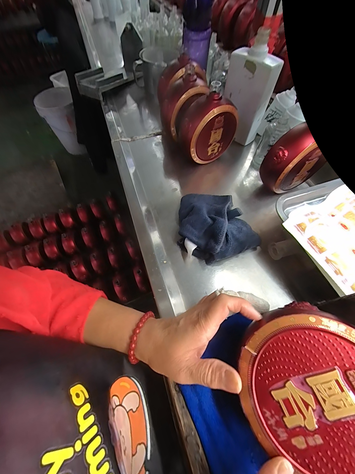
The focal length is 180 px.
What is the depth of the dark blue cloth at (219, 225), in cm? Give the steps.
Edges: (177, 243), (260, 243)
Actual span ≈ 15.9 cm
Span in the image = 260 − 177 = 83 px
Depth = focal length × actual span / span in the image = 180 × 15.9 / 83 = 34.5 cm
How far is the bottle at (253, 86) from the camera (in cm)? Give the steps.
Edges: (262, 27), (242, 145)
Actual span ≈ 29.3 cm
Span in the image = √((262 − 242)² + (145 − 27)²) = 120 px
Depth = focal length × actual span / span in the image = 180 × 29.3 / 120 = 44.0 cm
